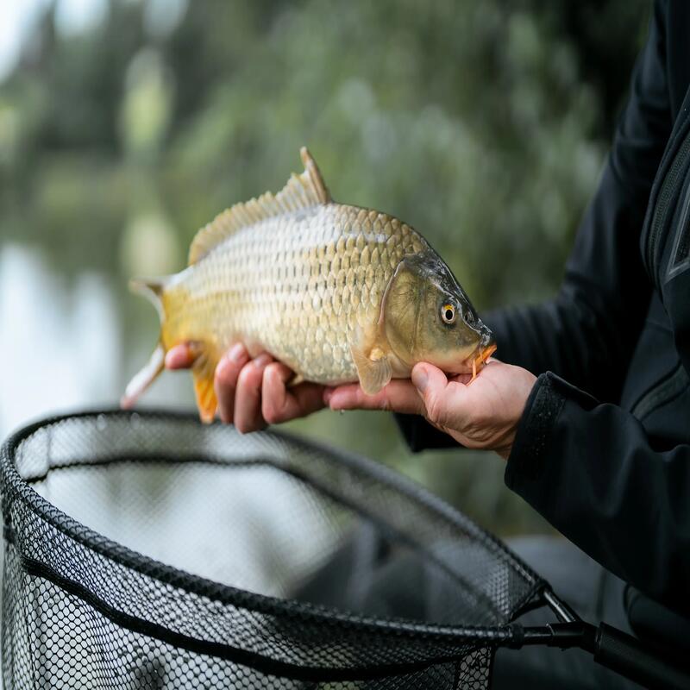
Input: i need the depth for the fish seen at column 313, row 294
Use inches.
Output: Approximately 41.4 in.
